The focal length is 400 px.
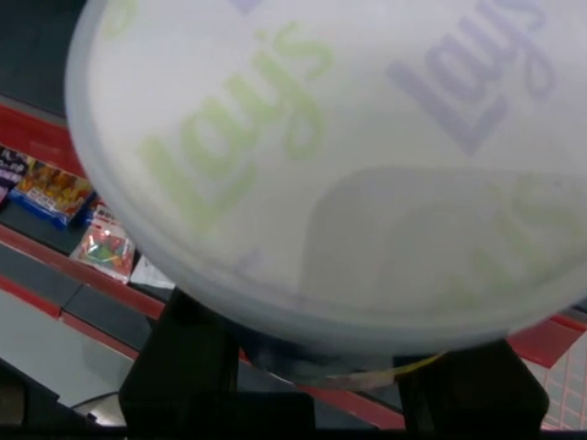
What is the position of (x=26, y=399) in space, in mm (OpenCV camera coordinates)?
(-234, 157, 339)

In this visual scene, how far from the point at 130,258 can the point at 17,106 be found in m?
0.403

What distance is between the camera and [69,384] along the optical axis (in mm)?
1045

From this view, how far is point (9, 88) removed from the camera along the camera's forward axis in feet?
1.115

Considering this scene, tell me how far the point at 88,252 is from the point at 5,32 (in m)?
0.409

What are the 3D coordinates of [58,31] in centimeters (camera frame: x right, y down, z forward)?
(-23.8, -19.1, 39.3)

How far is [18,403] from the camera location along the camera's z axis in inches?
13.08

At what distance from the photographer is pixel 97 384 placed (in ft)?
3.422

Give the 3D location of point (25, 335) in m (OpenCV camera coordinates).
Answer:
(-0.767, 0.330, 1.107)

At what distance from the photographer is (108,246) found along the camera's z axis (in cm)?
70.3

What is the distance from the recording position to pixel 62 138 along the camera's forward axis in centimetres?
32.1

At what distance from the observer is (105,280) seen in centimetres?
70.2

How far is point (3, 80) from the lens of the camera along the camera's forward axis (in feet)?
1.138

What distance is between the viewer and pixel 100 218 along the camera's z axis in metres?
0.717
